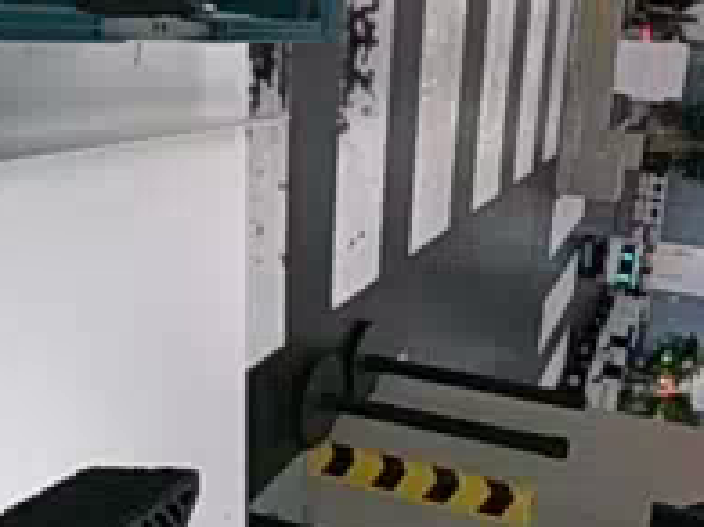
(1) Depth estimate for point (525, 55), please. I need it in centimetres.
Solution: 482.6cm
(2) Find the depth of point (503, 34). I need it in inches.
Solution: 167.9in
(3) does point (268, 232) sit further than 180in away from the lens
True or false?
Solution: false
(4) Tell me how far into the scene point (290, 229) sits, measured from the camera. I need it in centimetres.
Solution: 244.0cm
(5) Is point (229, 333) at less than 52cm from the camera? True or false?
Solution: false
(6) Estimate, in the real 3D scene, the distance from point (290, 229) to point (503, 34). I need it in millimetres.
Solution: 2399mm
